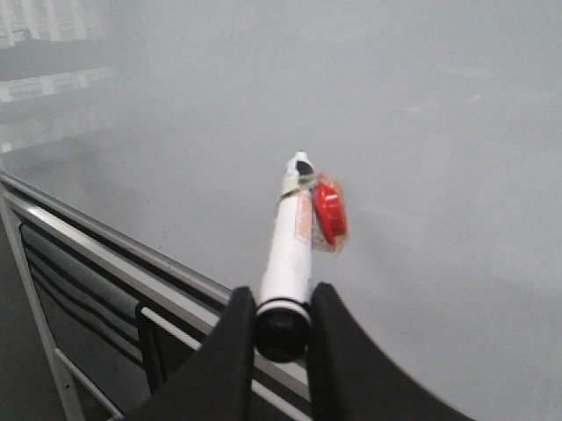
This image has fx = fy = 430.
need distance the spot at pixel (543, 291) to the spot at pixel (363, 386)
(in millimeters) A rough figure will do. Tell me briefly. Looks like 193 millimetres.
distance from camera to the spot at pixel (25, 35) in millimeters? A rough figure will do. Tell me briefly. Close to 512 millimetres.
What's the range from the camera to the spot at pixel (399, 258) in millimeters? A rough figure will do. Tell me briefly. Estimated at 270 millimetres.
